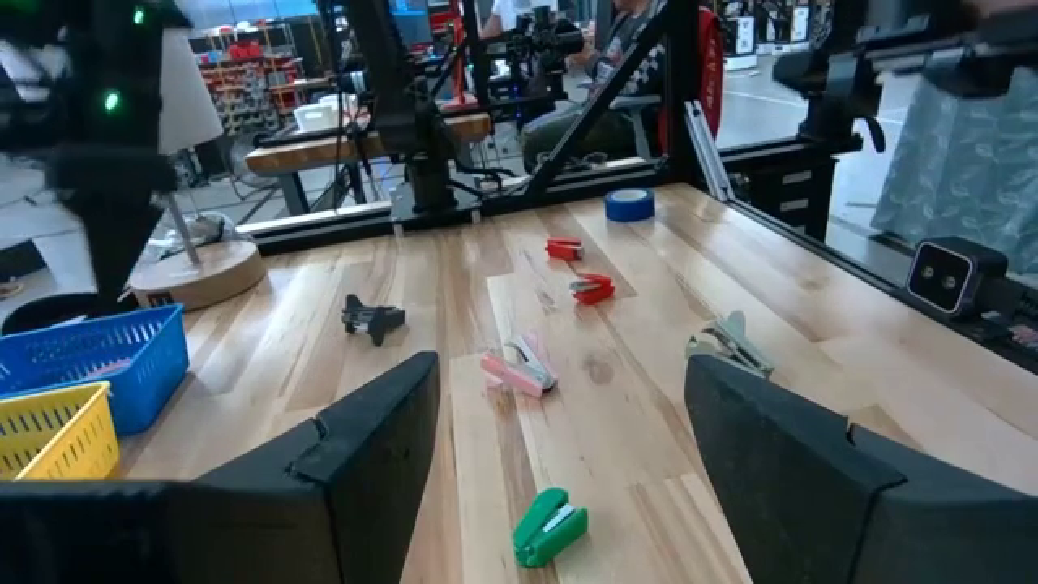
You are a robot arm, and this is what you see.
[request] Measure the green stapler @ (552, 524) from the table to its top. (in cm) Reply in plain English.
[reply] The green stapler @ (552, 524) stands 1.7 cm high.
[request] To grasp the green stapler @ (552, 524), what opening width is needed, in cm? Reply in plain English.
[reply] The width of the green stapler @ (552, 524) is 2.5 cm.
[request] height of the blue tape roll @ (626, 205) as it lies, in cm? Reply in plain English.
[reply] The blue tape roll @ (626, 205) rises 2.4 cm from the table.
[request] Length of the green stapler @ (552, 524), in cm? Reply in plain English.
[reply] End to end, the green stapler @ (552, 524) spans about 3.6 cm.
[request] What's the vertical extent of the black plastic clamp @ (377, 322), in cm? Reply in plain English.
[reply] As it sits, the black plastic clamp @ (377, 322) is 2.0 cm tall.
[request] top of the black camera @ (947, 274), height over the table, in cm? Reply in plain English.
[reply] The top of the black camera @ (947, 274) is 4.9 cm above the table.
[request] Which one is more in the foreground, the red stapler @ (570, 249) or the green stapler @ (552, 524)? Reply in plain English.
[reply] Measured from the camera, the closer of the red stapler @ (570, 249) and the green stapler @ (552, 524) is the green stapler.
